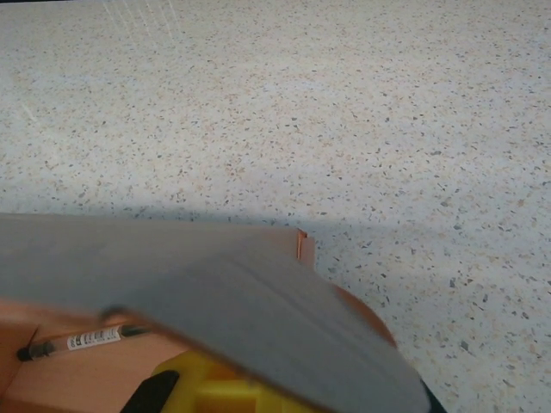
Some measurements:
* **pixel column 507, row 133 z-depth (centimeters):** 23.5
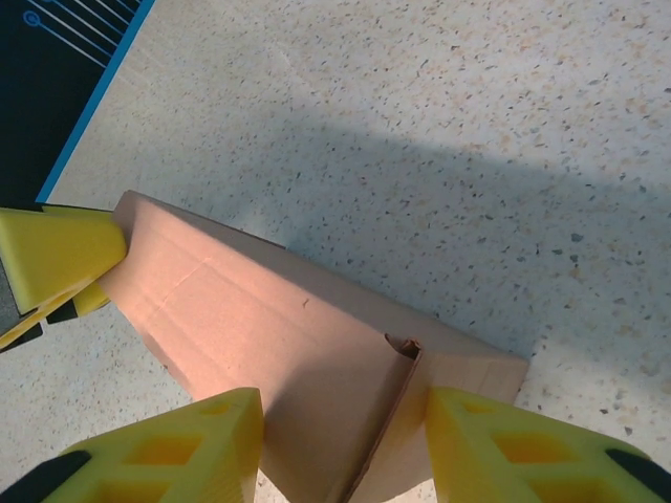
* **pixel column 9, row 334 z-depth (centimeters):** 13.9
